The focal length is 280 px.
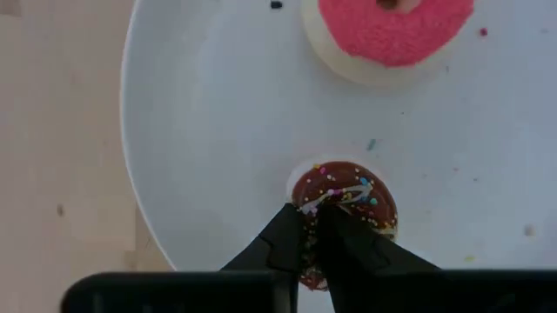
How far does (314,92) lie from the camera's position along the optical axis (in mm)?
104

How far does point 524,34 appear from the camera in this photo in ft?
0.299

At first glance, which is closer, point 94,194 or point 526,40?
point 526,40

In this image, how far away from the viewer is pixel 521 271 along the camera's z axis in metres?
0.036

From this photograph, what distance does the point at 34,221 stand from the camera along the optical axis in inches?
5.51

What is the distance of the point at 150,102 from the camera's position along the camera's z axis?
0.335ft

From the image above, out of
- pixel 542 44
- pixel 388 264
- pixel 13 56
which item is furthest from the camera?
pixel 13 56

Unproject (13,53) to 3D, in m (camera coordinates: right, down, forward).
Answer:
(-0.110, -0.044, 0.115)

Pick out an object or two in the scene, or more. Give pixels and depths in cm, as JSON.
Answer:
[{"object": "red donut", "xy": [392, 31], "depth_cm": 8.0}, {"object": "brown donut", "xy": [349, 199], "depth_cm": 10.2}, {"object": "white plate", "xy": [200, 130], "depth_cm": 11.0}]

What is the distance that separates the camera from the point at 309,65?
0.101 meters

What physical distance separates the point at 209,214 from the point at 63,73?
8.4 centimetres

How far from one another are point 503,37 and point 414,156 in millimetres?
47

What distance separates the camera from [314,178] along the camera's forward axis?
104 millimetres

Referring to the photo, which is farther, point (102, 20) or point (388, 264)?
point (102, 20)

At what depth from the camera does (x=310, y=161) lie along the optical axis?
4.35 inches

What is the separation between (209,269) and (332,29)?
105mm

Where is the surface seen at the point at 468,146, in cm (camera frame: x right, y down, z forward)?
(6.8, -0.5, 10.1)

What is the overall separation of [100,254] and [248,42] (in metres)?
0.128
